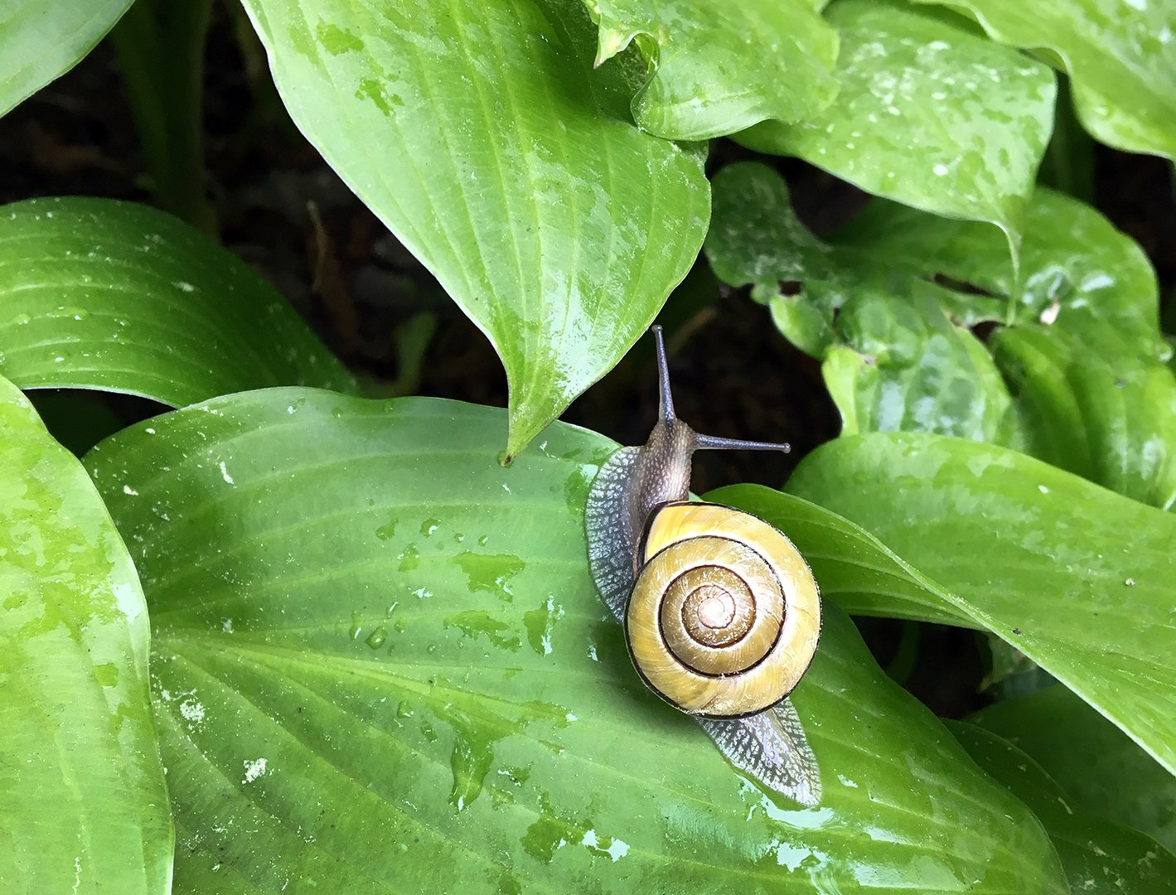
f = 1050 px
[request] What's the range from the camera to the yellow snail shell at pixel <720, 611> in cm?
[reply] 10.9 cm from the camera.
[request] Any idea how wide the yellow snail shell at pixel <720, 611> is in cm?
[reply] Around 2.0 cm, I'd say.
